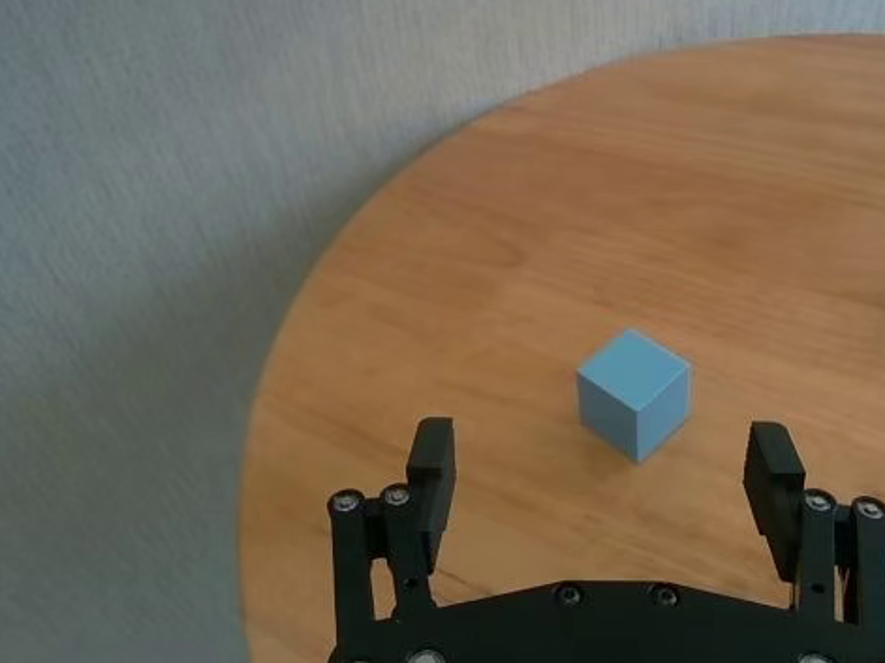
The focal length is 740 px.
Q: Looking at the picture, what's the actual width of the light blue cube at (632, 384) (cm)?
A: 4.3
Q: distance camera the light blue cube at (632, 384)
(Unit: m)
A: 0.262
